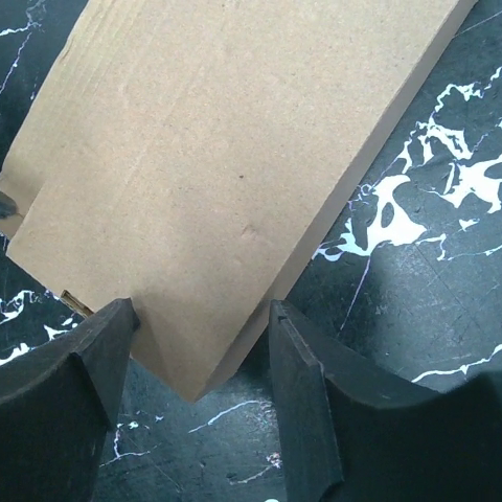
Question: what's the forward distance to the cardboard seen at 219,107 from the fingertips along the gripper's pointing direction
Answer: 4.8 cm

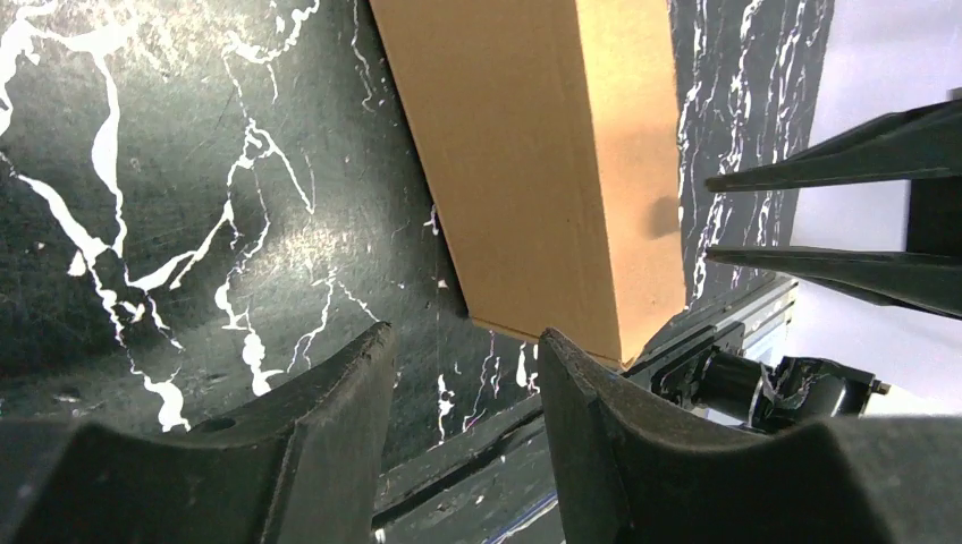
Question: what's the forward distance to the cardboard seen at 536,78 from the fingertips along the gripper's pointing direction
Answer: 8.1 cm

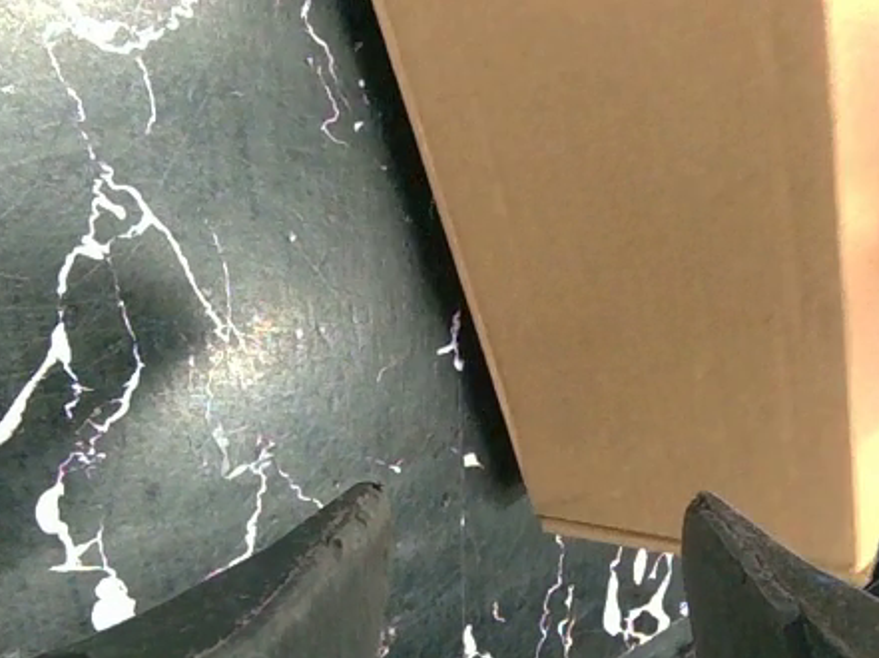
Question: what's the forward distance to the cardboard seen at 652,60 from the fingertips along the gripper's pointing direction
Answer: 7.2 cm

